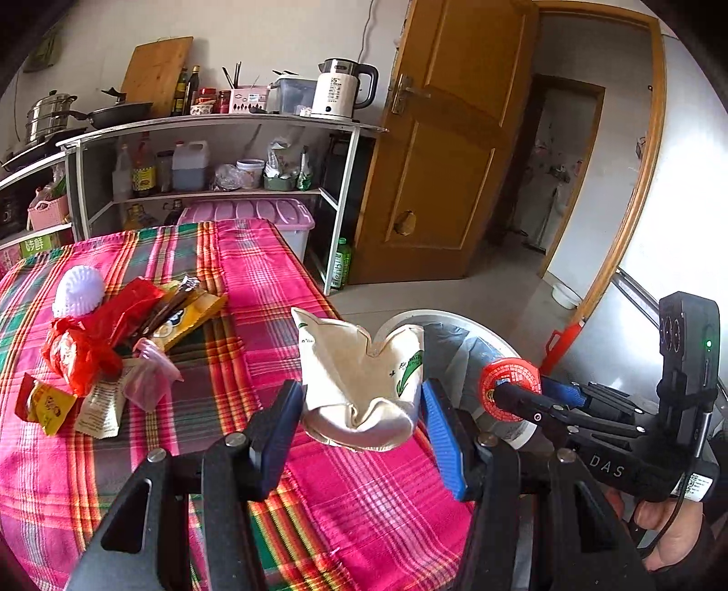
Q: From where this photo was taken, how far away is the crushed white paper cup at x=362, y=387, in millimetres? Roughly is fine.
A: Close to 112 millimeters.
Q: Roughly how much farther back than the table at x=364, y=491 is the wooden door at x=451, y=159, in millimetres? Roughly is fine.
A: 939 millimeters behind.
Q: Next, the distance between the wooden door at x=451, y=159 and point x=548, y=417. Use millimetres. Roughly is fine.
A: Close to 1270 millimeters.
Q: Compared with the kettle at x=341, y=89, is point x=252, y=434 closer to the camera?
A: yes
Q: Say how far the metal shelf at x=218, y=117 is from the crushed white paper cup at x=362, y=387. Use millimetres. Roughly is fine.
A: It comes to 916 millimeters.
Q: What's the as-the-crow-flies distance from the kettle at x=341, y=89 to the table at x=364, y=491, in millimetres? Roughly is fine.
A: Estimated: 1002 millimeters.
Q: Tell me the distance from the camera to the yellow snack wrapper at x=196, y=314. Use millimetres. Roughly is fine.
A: 227 millimeters or so.
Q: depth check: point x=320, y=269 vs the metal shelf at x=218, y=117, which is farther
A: Point x=320, y=269, it's more distant.
